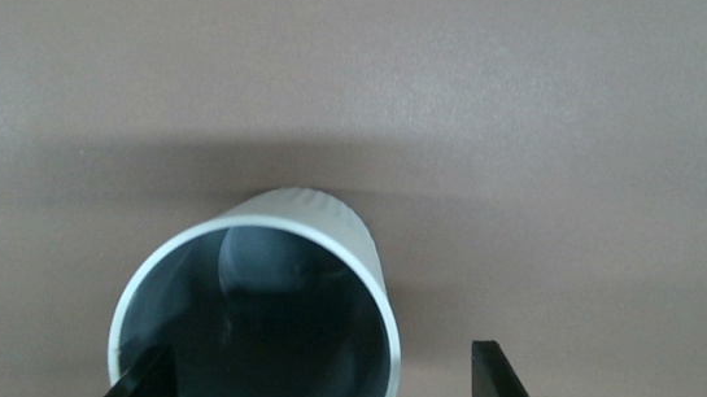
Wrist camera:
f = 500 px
The left/right displacement of the cup relative to the tool tip is 0.03 m to the left.
Moving straight along its axis, the tool tip reaches the level of the cup after 0.06 m.
